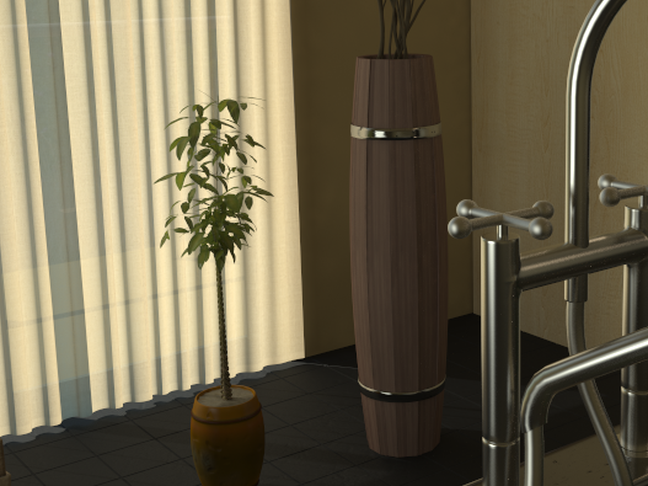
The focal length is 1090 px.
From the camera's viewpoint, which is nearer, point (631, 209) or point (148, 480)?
point (631, 209)

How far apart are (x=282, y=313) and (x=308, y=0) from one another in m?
0.93

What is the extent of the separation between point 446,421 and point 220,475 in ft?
2.29

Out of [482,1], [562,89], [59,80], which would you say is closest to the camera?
[59,80]

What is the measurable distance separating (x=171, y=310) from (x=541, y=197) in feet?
3.88

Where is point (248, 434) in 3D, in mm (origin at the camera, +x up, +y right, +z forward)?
(-422, -162, 2459)

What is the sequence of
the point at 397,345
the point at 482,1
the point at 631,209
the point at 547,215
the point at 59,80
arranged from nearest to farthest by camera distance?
1. the point at 547,215
2. the point at 631,209
3. the point at 397,345
4. the point at 59,80
5. the point at 482,1

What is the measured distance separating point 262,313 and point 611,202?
2447mm

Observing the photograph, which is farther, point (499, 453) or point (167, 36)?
point (167, 36)

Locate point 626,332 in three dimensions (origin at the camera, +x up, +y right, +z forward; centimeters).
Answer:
(-8, 26, 94)

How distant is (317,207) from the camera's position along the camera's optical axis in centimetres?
335

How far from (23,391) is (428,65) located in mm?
1334

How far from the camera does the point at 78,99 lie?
9.38ft

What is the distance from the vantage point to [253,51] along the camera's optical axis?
3.10m

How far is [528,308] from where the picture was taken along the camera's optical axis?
352 cm

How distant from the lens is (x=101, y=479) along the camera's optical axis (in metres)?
2.69

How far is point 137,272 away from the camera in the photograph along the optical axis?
3013 millimetres

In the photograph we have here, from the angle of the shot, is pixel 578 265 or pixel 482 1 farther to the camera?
pixel 482 1

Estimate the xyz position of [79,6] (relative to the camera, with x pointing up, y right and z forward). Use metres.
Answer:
(0.60, -0.61, 2.81)

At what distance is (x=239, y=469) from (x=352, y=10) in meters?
1.47

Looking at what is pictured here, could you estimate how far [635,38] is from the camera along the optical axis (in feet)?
9.67

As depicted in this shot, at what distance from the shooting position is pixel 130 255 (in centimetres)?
300

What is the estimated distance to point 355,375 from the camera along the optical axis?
10.7 feet
